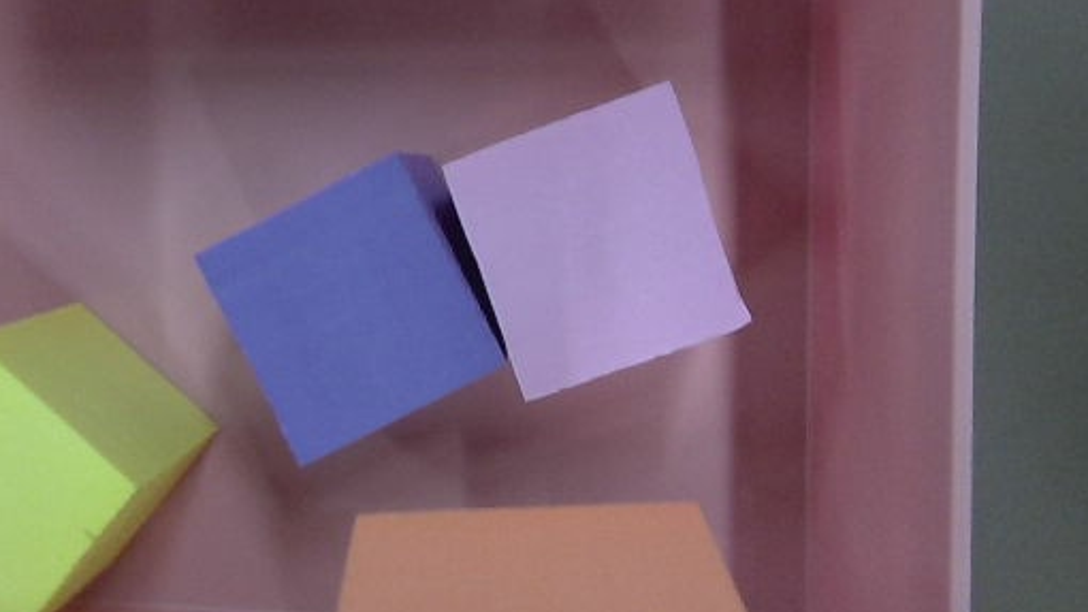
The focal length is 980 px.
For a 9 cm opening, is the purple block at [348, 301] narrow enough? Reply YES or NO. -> YES
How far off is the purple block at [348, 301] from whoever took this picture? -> 254 mm
